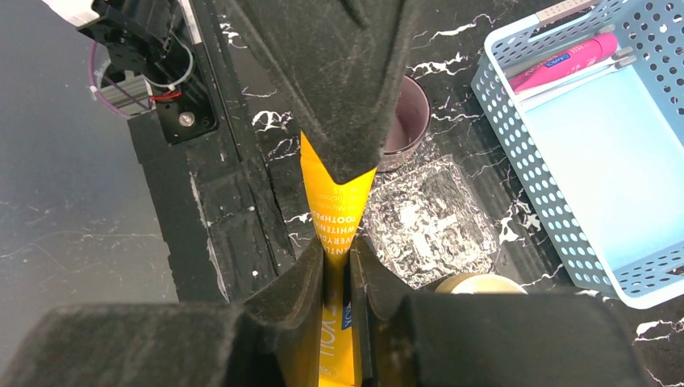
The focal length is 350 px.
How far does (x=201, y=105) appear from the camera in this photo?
44.6 centimetres

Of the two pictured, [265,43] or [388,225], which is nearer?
[265,43]

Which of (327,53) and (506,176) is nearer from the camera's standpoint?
(327,53)

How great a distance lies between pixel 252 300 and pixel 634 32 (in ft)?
1.770

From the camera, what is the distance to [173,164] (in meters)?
0.440

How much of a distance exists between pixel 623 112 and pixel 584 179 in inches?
3.88

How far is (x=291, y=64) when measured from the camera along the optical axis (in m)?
0.076

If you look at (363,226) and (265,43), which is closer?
(265,43)

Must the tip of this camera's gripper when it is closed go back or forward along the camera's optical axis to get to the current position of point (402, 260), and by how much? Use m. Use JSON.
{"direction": "forward", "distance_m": 0.255}

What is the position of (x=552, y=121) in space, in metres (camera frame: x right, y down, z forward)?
(0.254, -0.091, 0.418)

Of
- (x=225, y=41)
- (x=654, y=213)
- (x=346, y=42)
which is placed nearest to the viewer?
(x=346, y=42)

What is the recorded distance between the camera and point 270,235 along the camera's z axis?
42.1 centimetres

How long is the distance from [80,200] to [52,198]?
1.46 inches

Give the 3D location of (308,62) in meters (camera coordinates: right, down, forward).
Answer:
(-0.007, -0.029, 0.076)

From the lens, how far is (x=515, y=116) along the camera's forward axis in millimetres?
357

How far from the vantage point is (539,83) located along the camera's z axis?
400 mm

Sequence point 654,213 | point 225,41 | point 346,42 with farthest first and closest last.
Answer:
point 225,41 → point 654,213 → point 346,42

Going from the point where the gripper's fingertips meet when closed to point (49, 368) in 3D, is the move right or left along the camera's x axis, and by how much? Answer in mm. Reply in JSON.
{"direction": "left", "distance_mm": 18}

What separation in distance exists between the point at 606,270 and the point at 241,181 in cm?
39.3

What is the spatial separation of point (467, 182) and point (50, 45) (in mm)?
588

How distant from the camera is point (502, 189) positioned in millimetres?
412

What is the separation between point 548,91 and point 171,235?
492mm

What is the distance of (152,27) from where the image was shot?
1.125ft

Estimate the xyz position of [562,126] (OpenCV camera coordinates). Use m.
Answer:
(0.264, -0.084, 0.417)

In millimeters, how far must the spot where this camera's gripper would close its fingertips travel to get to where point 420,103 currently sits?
245

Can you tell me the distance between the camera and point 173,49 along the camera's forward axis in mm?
403

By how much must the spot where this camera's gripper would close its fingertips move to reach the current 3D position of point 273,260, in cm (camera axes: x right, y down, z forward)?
(-7.5, 5.9, 26.9)
